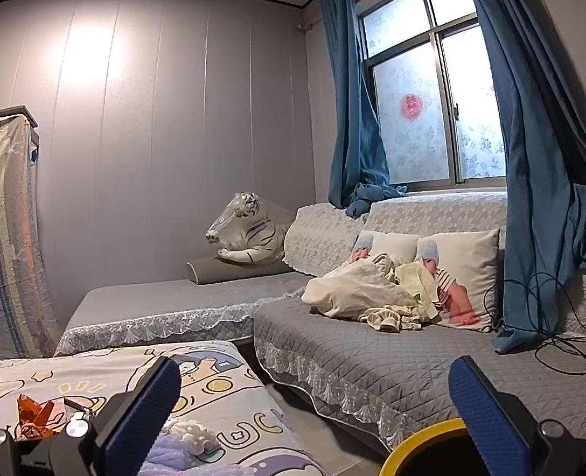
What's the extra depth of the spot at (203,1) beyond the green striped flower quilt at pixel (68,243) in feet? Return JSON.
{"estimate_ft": null}

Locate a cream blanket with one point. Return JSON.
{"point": [370, 291]}

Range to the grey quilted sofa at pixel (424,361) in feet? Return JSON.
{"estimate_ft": 2.6}

